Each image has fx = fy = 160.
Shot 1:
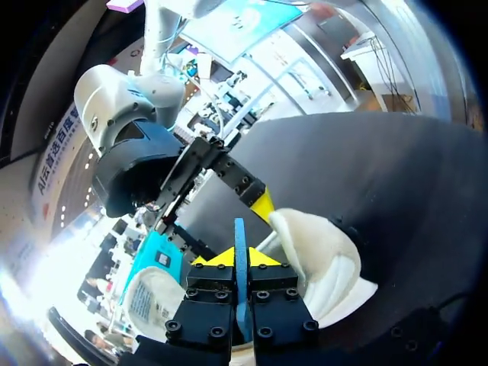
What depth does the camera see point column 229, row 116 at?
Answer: About 281.8 centimeters.
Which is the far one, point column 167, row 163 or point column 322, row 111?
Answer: Point column 322, row 111.
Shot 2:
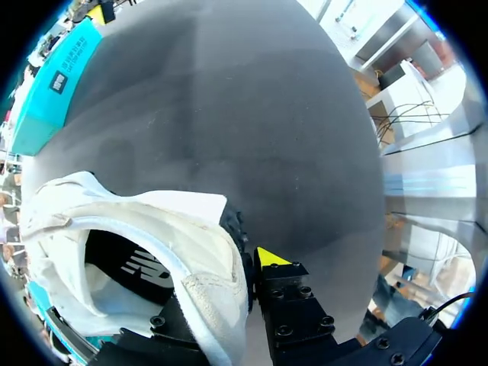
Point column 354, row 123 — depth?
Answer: About 20.2 centimeters.
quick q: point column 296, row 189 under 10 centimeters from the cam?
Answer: No.
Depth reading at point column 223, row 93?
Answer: About 19.1 centimeters.
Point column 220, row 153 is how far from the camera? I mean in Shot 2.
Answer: About 18.8 centimeters.
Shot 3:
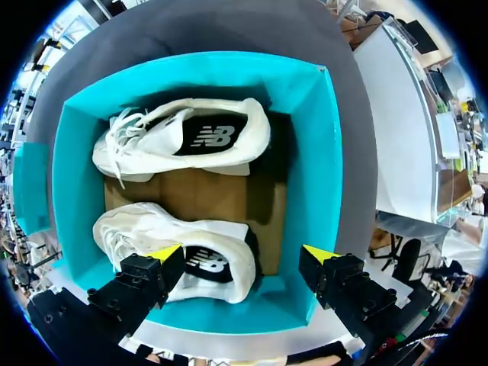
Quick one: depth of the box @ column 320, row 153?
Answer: About 15.0 centimeters.
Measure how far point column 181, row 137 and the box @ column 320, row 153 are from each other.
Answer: About 14.1 centimeters.
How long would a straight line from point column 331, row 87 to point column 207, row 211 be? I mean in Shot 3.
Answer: About 24.0 centimeters.
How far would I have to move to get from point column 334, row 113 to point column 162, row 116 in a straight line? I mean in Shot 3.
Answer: About 17.9 centimeters.
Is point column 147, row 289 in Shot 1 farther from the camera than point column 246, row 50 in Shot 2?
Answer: No.
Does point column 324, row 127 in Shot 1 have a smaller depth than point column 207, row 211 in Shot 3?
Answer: No.
